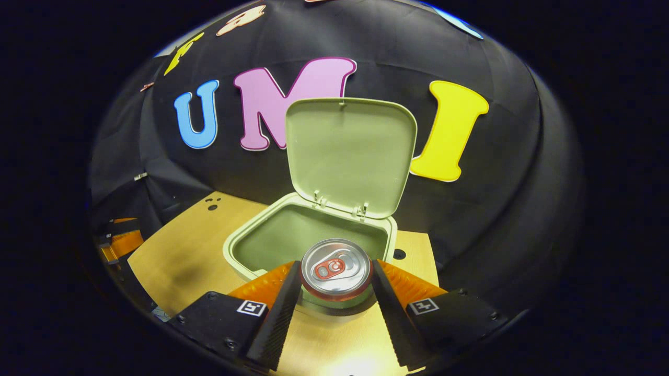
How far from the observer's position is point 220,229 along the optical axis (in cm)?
52.5

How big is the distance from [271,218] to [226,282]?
0.322m

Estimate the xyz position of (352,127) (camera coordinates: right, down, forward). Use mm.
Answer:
(22, -95, 198)

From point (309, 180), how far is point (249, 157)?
13.60 inches

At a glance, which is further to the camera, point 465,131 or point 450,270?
point 450,270

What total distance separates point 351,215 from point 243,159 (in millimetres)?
452

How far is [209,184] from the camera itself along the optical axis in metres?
0.689

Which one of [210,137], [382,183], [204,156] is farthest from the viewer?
[204,156]

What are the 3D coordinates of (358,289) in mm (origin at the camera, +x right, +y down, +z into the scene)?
(18, 83, 109)

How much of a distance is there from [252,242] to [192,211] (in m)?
0.669

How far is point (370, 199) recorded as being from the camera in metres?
0.253

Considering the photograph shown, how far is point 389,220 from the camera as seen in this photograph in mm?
254

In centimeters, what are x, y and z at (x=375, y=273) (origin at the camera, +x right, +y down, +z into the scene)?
(3.3, 7.5, 12.2)

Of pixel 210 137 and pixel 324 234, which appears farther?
pixel 210 137

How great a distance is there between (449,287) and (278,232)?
2.427 ft

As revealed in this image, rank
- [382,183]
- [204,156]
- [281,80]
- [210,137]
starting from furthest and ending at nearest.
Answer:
1. [204,156]
2. [210,137]
3. [281,80]
4. [382,183]

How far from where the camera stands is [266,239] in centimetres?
25.8

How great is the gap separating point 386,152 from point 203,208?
0.832 metres

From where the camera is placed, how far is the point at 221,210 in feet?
2.063

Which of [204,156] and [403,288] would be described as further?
[204,156]

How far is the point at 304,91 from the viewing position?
322 millimetres

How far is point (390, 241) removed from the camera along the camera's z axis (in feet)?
0.691

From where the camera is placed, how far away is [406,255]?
1.627 feet
